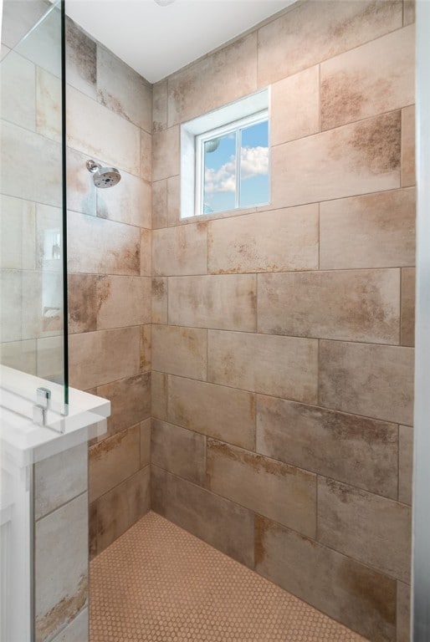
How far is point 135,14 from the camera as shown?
1.46 m

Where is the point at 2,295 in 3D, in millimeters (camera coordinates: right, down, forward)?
(-595, -72, 906)

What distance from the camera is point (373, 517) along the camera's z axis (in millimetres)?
1287

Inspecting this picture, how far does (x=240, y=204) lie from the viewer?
5.87ft

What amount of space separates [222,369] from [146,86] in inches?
67.6

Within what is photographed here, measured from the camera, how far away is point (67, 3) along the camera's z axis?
4.68 feet

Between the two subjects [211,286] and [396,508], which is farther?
[211,286]

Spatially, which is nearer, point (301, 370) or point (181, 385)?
point (301, 370)

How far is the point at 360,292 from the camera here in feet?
4.23

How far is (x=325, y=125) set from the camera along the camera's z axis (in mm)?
1348

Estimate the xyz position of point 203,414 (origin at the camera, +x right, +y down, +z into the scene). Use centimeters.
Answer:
(-6, 51, 176)

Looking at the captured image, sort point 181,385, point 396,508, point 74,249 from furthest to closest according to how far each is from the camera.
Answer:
point 181,385 > point 74,249 > point 396,508

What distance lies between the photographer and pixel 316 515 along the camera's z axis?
1.42 meters

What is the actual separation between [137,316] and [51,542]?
48.7 inches

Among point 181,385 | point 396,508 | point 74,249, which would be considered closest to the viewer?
point 396,508

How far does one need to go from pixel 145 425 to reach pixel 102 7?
2.10 m

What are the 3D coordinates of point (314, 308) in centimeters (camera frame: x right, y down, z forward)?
(43, -5, 140)

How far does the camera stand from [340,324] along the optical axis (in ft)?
4.39

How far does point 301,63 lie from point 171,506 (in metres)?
2.36

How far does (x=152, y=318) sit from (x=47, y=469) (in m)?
1.26

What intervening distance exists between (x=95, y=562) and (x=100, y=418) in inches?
51.1

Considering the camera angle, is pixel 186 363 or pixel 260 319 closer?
pixel 260 319

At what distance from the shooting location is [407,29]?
1.16 m
